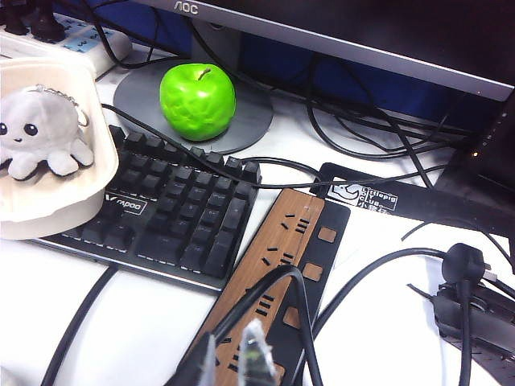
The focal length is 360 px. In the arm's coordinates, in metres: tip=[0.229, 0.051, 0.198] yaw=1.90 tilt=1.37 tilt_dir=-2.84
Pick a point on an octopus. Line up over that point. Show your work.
Octopus: pixel (40, 130)
Where the gripper would land: below the image
Gap right in the image ≈ -0.157 m
Gap up in the image ≈ 0.192 m
Image right, in the arm's axes = (cos(yaw), sin(yaw)) = (cos(1.90), sin(1.90)) = (-0.323, 0.946)
Image up, in the arm's axes = (-sin(yaw), cos(yaw)) = (-0.946, -0.323)
Move = gap right × image right + gap up × image up = -0.157 × (-0.323, 0.946) + 0.192 × (-0.946, -0.323) = (-0.131, -0.211) m
New position = tip + move = (0.229, 0.051) + (-0.131, -0.211) = (0.098, -0.160) m
Length of the move = √((-0.131)² + (-0.211)²) = 0.248 m
Already lined up (within 0.02 m)? 0.248 ≥ 0.02, so no
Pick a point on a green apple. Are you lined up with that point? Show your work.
Green apple: pixel (197, 100)
Where the gripper would land: below the image
Gap right in the image ≈ -0.049 m
Gap up in the image ≈ 0.281 m
Image right, in the arm's axes = (cos(yaw), sin(yaw)) = (cos(1.90), sin(1.90)) = (-0.323, 0.946)
Image up, in the arm's axes = (-sin(yaw), cos(yaw)) = (-0.946, -0.323)
Move = gap right × image right + gap up × image up = -0.049 × (-0.323, 0.946) + 0.281 × (-0.946, -0.323) = (-0.250, -0.137) m
New position = tip + move = (0.229, 0.051) + (-0.250, -0.137) = (-0.021, -0.086) m
Length of the move = √((-0.250)² + (-0.137)²) = 0.285 m
Lined up (within 0.02 m)? 0.285 ≥ 0.02, so no
